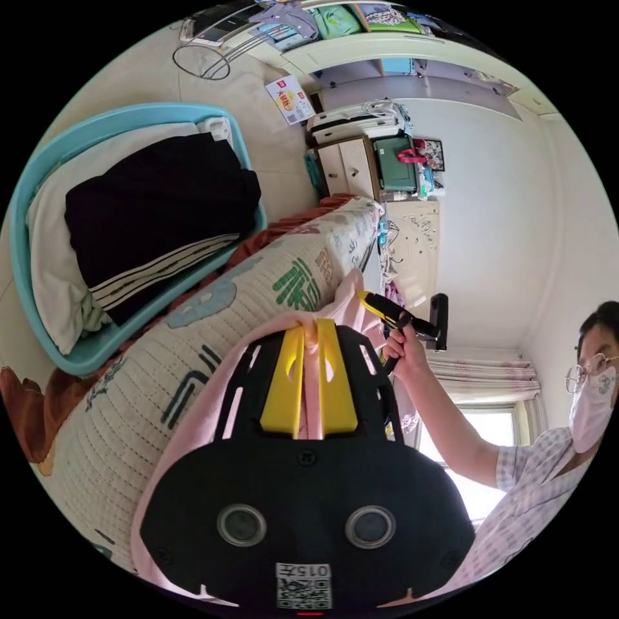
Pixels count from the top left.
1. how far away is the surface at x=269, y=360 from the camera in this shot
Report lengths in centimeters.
8.8 centimeters
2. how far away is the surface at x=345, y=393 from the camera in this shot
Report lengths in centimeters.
7.3 centimeters
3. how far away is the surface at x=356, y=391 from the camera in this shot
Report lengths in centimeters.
7.3 centimeters
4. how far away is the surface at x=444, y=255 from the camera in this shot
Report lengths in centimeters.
144.6 centimeters
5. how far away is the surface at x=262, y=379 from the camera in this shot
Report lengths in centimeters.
7.8 centimeters
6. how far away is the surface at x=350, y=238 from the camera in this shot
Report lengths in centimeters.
48.8 centimeters
